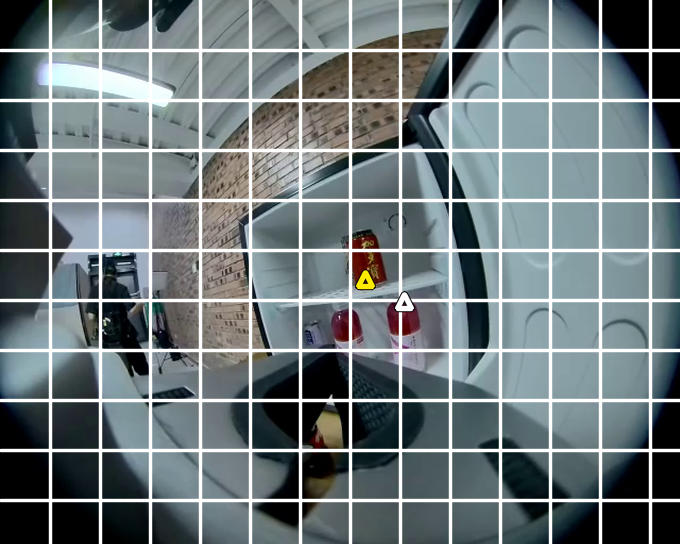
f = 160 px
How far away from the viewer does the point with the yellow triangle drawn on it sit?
Roughly 30.1 cm.
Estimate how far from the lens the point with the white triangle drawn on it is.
Depth: 30.0 cm.
